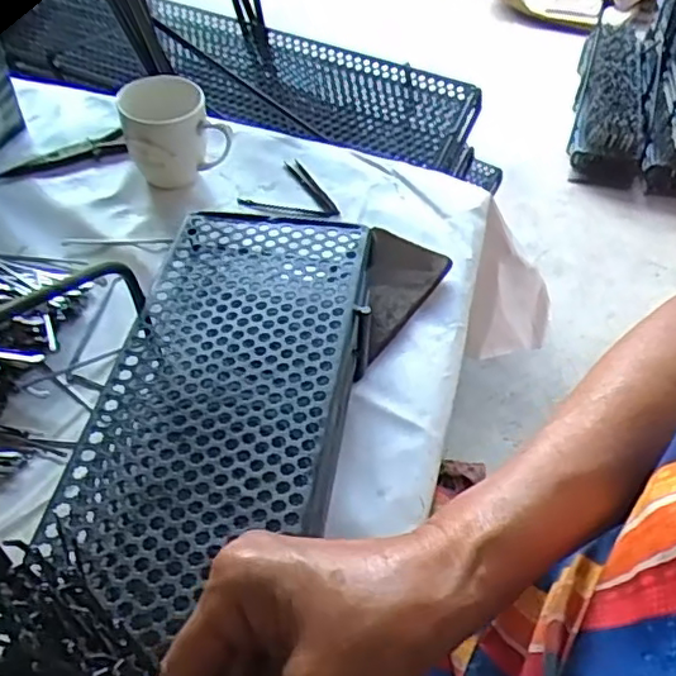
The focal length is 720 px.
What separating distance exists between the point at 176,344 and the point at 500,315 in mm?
441

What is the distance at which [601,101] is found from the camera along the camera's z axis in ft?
5.790

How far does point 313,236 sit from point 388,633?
355 mm

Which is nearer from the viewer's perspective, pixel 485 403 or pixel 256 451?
pixel 256 451

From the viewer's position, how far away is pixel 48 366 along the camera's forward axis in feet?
1.844

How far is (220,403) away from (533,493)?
8.68 inches

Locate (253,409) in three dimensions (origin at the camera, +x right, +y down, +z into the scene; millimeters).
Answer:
(-51, 43, 434)

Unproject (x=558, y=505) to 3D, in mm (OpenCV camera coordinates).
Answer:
(85, 64, 275)

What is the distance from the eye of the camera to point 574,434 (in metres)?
0.293

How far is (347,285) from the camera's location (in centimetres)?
50.4

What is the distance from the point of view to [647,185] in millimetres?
1697

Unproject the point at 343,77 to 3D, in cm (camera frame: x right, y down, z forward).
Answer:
(0.7, -33.0, 90.7)

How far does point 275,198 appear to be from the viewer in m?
0.722

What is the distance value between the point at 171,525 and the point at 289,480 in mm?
67

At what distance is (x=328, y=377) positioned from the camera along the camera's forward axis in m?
0.446

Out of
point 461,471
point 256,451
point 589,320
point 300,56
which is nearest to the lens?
point 256,451

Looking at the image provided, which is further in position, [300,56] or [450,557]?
[300,56]

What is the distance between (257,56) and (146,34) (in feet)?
0.813

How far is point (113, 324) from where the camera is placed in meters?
0.609

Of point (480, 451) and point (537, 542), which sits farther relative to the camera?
point (480, 451)

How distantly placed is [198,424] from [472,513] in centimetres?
20.4

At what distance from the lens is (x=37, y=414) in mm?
536

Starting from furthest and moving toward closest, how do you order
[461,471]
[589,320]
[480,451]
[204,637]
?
[589,320], [480,451], [461,471], [204,637]
